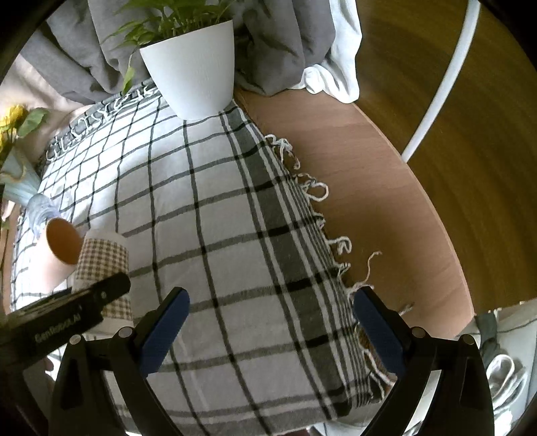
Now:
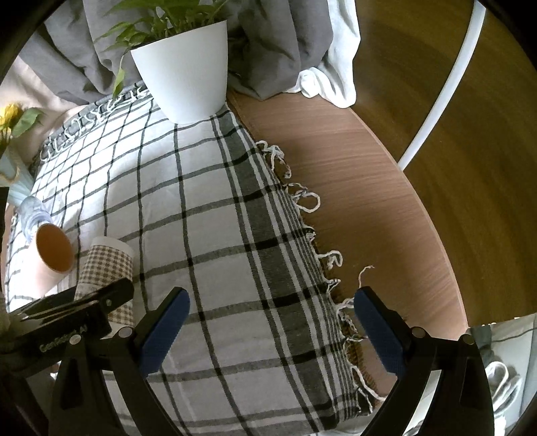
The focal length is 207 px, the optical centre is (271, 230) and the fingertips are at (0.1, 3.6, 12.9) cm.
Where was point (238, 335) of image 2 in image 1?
[251, 320]
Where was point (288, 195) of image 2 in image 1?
[298, 185]
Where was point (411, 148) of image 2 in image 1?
[413, 140]
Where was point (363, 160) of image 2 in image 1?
[367, 151]
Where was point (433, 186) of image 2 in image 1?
[436, 176]
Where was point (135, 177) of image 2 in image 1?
[145, 171]
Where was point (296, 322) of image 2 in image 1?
[309, 306]
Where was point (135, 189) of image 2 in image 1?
[146, 183]
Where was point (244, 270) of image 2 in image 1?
[256, 257]
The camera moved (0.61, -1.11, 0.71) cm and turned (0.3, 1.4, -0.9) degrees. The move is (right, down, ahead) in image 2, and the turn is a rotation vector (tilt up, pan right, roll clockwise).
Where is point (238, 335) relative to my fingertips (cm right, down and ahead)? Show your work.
Same point in image 1: (251, 320)
Lens distortion: too large to triangulate
Depth by eye ≈ 16.3 cm
Right of the camera ≈ -2.9 cm
Down from the camera ≈ 9.2 cm
Offset = (right, down, depth) - fingertips = (-2.9, 9.2, 16.3) - (0.1, 3.6, 12.9) = (-3.0, 5.6, 3.4) cm
Would closing now pinch that exact spot? no
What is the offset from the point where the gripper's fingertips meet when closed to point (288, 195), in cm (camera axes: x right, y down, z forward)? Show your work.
Same point in image 1: (298, 185)
Lens distortion: small
Corrected for the turn = (298, 185) rotated by (-0.3, -1.4, 0.9) degrees = (294, 187)
Disparity in y = 187 - 195 = -8 px, too small to triangulate
Depth by eye ≈ 21.6 cm
Right of the camera = (x - centre x) · depth / focal length = (288 - 271) · 21.6 / 207 = 1.8 cm
Down from the camera = (y - centre y) · depth / focal length = (195 - 230) · 21.6 / 207 = -3.7 cm
Offset = (right, down, depth) - fingertips = (1.8, -3.7, 21.6) - (0.1, 3.6, 12.9) = (1.7, -7.3, 8.7) cm
Would closing now pinch that exact spot? no
